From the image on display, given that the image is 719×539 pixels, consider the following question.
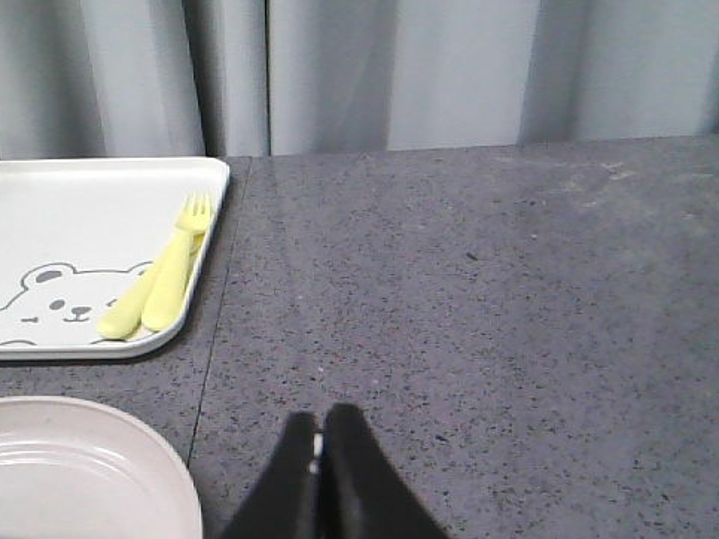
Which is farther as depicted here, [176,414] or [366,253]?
[366,253]

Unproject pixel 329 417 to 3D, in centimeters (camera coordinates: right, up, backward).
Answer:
(-0.5, -2.2, -11.0)

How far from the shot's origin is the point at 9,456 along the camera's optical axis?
34.7cm

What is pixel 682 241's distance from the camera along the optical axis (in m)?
0.53

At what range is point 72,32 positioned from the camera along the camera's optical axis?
63.2 cm

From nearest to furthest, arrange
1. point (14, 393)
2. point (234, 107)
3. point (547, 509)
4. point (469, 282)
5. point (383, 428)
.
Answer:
point (547, 509)
point (383, 428)
point (14, 393)
point (469, 282)
point (234, 107)

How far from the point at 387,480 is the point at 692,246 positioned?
19.33 inches

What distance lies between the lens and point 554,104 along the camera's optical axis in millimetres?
690

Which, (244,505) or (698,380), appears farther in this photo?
(698,380)

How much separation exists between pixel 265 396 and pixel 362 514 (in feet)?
1.05

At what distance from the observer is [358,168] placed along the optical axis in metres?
0.64

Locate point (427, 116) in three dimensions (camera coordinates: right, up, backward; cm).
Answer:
(6.3, 14.1, -68.0)

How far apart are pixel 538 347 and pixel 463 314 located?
0.05 m

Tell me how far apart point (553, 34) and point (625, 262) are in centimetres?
24.4

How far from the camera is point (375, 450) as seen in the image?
9.8 centimetres

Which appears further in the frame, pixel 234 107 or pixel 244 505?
pixel 234 107

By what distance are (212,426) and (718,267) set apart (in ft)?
1.13

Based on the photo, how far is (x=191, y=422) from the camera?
1.243 ft

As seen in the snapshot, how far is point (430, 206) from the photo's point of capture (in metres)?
0.58

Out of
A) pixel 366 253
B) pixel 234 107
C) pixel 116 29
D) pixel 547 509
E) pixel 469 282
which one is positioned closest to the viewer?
pixel 547 509

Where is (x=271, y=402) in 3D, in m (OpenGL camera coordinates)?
(-0.047, -0.071, -0.390)

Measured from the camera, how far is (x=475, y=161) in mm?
652

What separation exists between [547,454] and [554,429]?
1.9cm
